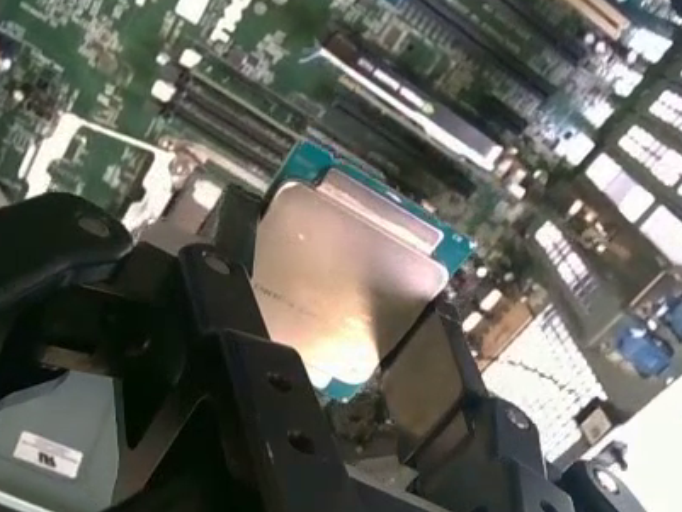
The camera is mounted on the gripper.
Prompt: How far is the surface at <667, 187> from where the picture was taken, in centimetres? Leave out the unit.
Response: 30.2

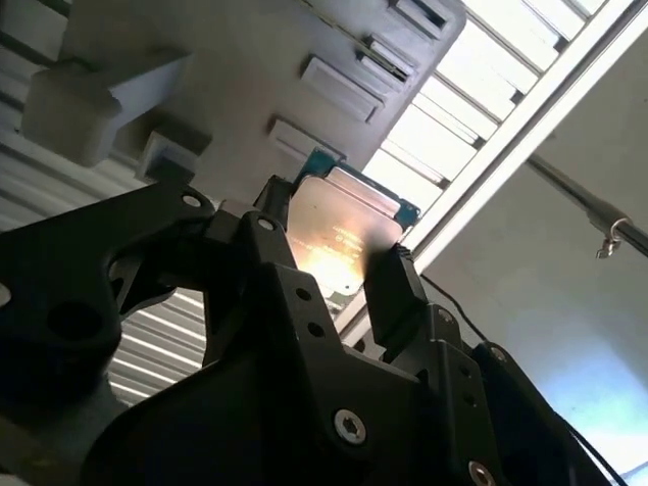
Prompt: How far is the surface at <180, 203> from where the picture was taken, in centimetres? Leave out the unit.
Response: 10.2

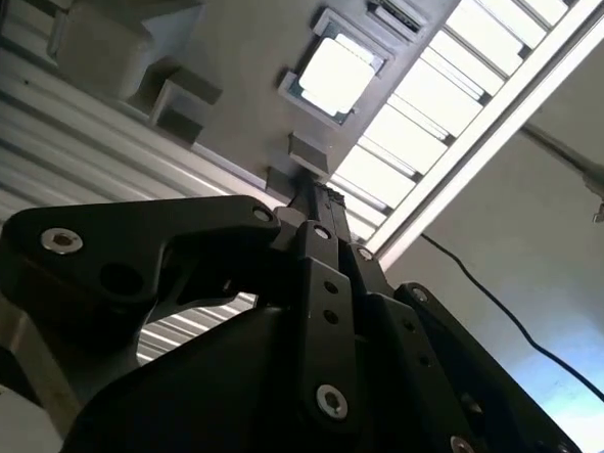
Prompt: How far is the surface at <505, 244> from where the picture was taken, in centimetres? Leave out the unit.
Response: 138.4

